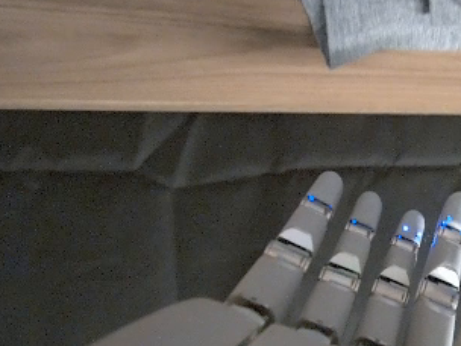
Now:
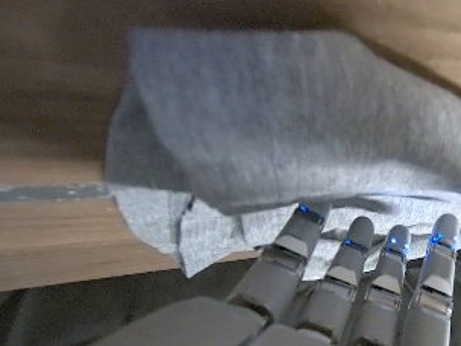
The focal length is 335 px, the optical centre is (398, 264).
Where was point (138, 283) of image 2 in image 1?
[289, 127]
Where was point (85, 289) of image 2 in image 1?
[242, 125]
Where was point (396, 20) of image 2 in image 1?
out of view
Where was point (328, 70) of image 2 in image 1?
out of view
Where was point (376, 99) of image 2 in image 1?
out of view
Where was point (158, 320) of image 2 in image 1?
on the gripper
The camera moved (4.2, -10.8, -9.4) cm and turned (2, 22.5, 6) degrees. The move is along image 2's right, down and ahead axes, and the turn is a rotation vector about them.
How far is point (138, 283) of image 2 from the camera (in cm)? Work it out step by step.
Match in image 1: (289, 127)
Lens distortion: small, but non-square pixels can throw off triangulation
Estimated depth ~ 34.6 cm
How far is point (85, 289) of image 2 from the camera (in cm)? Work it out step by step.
Match in image 1: (242, 125)
Lens distortion: small, but non-square pixels can throw off triangulation
Estimated depth ~ 32.6 cm
